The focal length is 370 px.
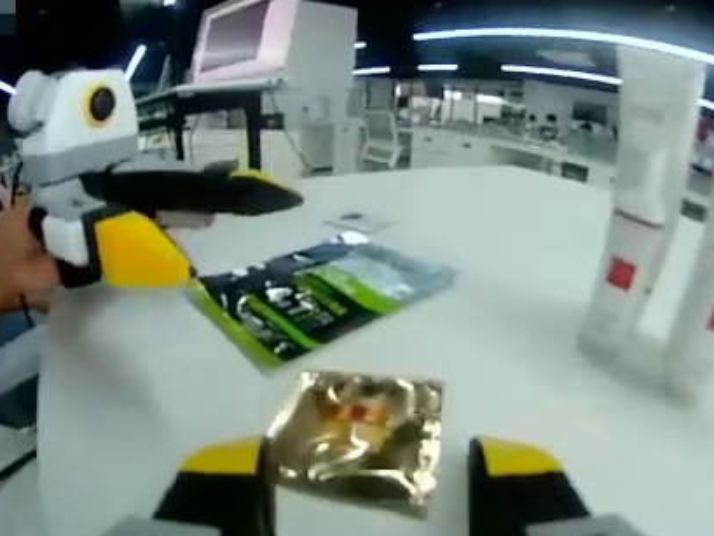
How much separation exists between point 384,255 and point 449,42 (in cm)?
569.8

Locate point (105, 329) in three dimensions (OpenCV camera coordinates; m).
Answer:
(-0.155, 0.036, 0.186)

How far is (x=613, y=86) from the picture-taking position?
370.5cm

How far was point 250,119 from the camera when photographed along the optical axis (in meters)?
0.81

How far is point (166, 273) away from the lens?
0.12 metres

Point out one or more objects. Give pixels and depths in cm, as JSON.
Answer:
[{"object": "monitor", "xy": [250, 35], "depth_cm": 65.5}, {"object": "tube", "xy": [643, 201], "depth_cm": 13.7}, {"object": "flat gold sachet", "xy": [358, 437], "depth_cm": 12.8}, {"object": "green sachet", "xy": [329, 288], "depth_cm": 23.5}]

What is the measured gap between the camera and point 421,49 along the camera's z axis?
4838mm

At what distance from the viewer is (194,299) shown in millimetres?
223

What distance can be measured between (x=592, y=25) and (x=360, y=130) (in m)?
3.13

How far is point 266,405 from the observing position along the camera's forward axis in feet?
0.47

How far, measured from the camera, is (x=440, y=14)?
4019 mm

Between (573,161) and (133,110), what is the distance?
2693 millimetres

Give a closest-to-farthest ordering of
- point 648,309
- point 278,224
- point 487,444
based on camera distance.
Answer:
point 487,444 < point 648,309 < point 278,224

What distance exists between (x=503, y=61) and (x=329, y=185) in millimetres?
5372

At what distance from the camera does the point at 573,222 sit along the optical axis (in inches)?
17.52

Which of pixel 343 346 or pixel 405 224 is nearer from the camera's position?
pixel 343 346

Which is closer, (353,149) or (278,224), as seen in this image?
(278,224)

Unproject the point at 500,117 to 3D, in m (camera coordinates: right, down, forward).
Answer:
(2.090, -2.246, 4.826)
